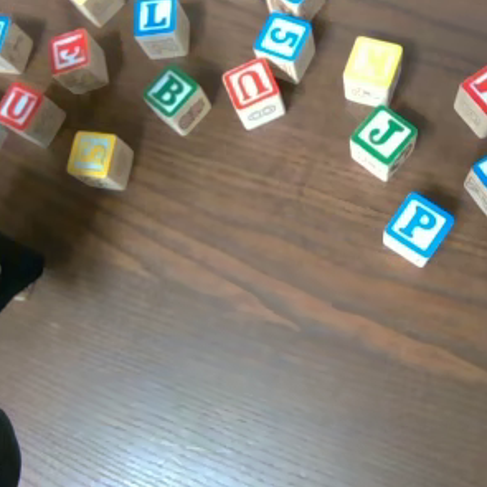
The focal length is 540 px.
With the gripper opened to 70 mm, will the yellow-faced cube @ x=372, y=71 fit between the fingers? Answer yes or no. yes
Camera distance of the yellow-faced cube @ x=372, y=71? Approximately 13.1 in.
